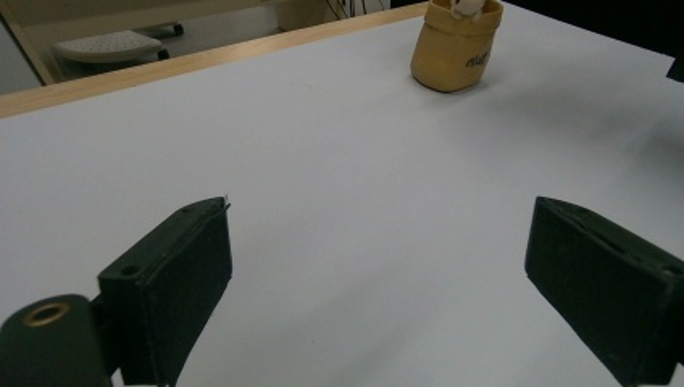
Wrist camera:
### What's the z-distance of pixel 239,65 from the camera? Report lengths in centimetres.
40.3 centimetres

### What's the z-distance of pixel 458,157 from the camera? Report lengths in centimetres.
29.4 centimetres

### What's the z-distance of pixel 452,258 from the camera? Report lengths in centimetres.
22.1 centimetres

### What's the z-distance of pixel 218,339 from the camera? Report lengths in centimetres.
18.0 centimetres

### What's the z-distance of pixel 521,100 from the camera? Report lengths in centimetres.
36.6 centimetres

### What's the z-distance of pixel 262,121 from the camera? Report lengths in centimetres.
32.2 centimetres

